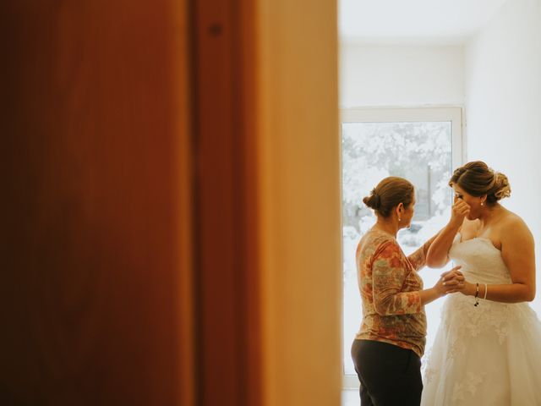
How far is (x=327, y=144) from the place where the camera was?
0.61 m

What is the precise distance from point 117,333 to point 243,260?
119mm

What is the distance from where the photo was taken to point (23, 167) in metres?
0.34

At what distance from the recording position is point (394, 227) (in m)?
1.78

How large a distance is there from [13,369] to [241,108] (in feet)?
0.96

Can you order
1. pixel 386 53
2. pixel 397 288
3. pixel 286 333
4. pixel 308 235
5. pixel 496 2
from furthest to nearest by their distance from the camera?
pixel 386 53 > pixel 496 2 > pixel 397 288 > pixel 308 235 > pixel 286 333

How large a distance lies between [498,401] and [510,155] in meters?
1.56

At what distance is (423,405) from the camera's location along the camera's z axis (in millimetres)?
2115

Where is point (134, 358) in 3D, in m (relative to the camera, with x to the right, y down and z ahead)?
(-0.11, 0.12, 0.33)

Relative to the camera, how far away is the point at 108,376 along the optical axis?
33 centimetres

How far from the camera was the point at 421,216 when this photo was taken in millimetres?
3545

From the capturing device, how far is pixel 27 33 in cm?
34

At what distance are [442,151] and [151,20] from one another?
3.63 metres

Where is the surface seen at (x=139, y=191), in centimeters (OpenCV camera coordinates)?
(-11, -1, 33)

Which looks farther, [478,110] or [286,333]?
[478,110]

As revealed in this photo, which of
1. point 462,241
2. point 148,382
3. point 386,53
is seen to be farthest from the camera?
point 386,53

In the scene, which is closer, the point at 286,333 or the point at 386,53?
the point at 286,333

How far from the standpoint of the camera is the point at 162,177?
1.06 feet

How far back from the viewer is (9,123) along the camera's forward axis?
0.35 m

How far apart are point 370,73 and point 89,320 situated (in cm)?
354

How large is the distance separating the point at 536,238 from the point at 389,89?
1.72 meters

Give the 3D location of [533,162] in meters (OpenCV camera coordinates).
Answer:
(1.53, -0.23, 2.37)

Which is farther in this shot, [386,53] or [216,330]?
[386,53]
